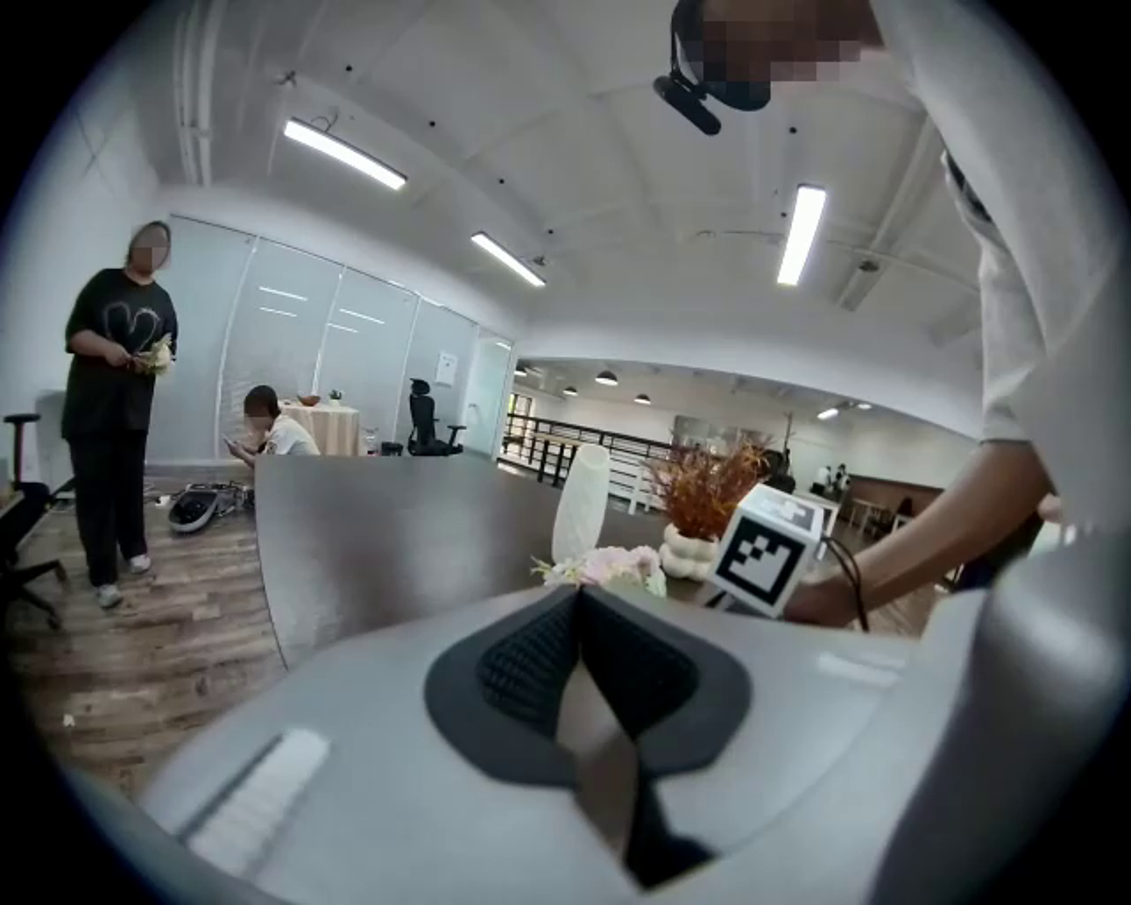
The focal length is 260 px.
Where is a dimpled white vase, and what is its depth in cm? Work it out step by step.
Position in the image: (584, 504)
Endpoints: (561, 500), (604, 510)
Size in pixels = √((604 - 561)² + (510 - 500)²) = 44 px
Physical size ≈ 7.0 cm
Distance from the camera = focal length · physical size / size in pixels = 260 · 7.0 / 44 = 41.4 cm
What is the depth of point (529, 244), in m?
3.236
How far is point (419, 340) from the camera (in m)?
3.191
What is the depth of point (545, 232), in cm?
312.3
